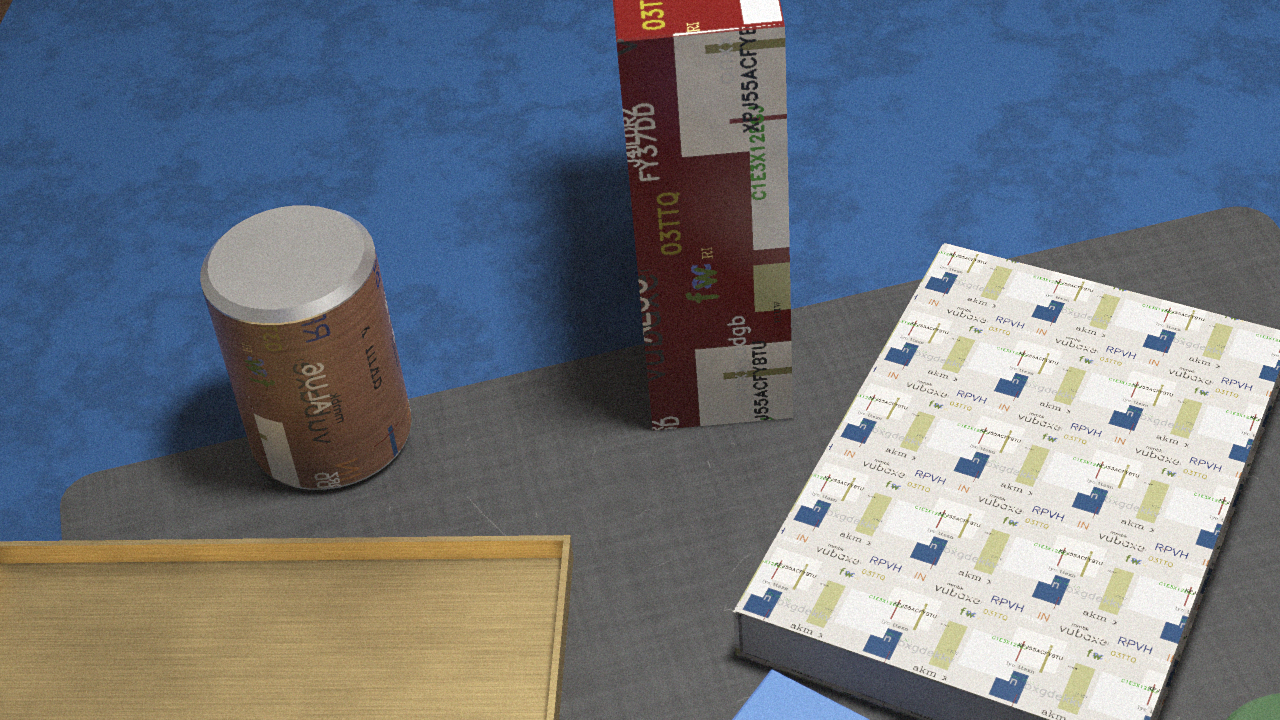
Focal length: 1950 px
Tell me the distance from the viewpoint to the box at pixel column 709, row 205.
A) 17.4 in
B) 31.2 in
B)
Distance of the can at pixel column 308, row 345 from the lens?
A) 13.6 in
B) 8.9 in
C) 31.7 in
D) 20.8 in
C)
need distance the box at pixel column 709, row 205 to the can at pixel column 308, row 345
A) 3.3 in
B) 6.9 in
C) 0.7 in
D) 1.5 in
B)
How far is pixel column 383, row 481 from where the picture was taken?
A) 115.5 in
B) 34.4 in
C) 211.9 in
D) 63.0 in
B)
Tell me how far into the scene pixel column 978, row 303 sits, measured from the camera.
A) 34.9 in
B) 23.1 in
A)
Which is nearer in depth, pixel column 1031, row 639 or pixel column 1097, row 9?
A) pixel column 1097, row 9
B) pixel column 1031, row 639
B)
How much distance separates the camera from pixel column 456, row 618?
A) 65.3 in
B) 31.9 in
B)
